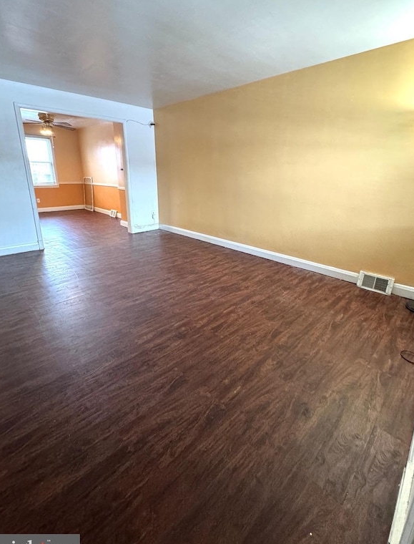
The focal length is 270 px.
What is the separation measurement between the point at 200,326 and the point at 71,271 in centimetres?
224

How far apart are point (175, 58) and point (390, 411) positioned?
3.77 m

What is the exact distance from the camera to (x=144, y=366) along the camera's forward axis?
191 centimetres

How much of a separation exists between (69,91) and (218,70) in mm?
2600

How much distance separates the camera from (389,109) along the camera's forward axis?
2.66 metres

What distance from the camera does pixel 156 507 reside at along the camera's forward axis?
1.12 metres

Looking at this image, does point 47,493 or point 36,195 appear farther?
point 36,195

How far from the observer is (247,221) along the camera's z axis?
4.30m

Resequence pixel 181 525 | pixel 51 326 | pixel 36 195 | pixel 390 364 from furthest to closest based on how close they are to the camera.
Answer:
pixel 36 195 → pixel 51 326 → pixel 390 364 → pixel 181 525

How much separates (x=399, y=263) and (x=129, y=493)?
3.15m

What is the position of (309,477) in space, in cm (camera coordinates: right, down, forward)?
(46, 93, 123)

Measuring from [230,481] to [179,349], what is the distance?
987mm

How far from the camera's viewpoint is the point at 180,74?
3410 millimetres

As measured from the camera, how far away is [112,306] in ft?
8.95

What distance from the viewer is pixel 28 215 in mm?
4432

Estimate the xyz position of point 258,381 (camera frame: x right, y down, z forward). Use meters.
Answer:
(0.34, 0.72, 1.77)

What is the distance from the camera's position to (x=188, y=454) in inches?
52.0

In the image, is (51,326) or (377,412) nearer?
(377,412)

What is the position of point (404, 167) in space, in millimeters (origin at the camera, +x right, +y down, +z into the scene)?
(2012, -1063, 2669)

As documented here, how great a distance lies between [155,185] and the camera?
19.3ft

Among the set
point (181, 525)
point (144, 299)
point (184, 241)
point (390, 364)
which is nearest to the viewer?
point (181, 525)

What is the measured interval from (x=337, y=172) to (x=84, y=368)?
10.8ft
